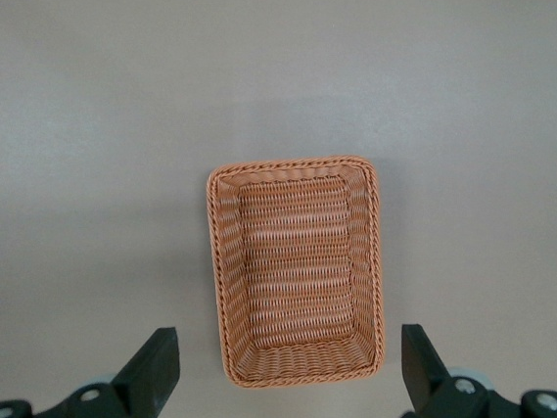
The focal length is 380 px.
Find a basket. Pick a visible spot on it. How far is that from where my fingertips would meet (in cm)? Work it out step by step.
Where the fingertips would meet: pixel (290, 332), depth ~ 16.4 cm
Basket: pixel (295, 222), depth ~ 60.4 cm
Ahead = object depth - fingertip depth = 60.4 - 16.4 = 44.0 cm
Right of the fingertips ~ -2.2 cm
Down from the fingertips ~ -1.5 cm
Total distance = sqrt(ahead**2 + right**2 + down**2) = sqrt(44.0**2 + (-2.2)**2 + (-1.5)**2) = 44.1 cm
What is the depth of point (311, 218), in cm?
60.4
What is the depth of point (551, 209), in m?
0.62
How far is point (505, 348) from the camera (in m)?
0.64
